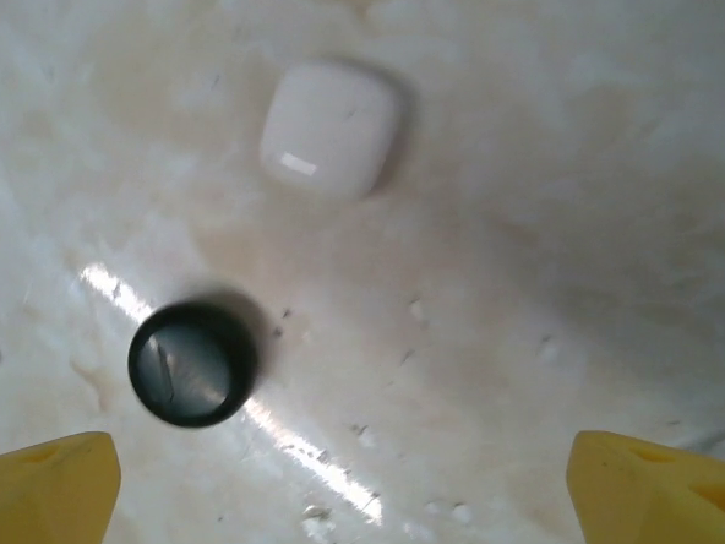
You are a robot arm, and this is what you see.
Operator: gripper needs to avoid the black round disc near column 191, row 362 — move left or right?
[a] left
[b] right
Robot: [b]
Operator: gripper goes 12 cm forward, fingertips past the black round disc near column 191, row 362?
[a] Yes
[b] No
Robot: [a]
